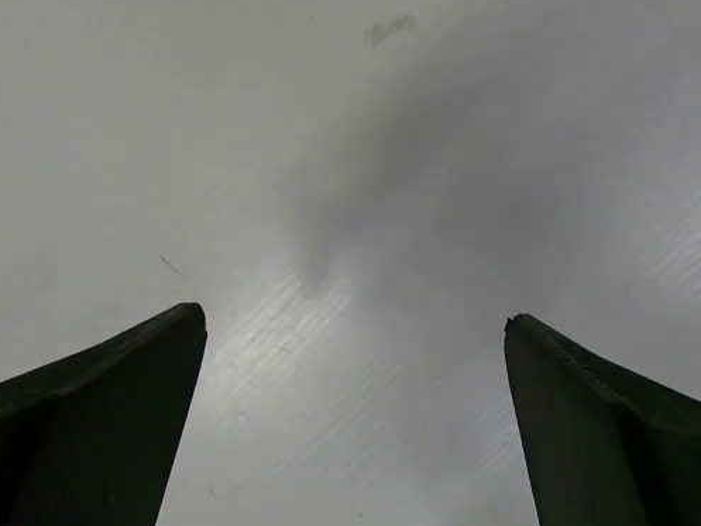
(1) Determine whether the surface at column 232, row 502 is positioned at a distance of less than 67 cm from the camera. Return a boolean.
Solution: true
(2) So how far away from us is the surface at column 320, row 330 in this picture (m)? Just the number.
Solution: 0.313
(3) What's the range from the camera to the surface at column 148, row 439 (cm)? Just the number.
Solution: 11.7
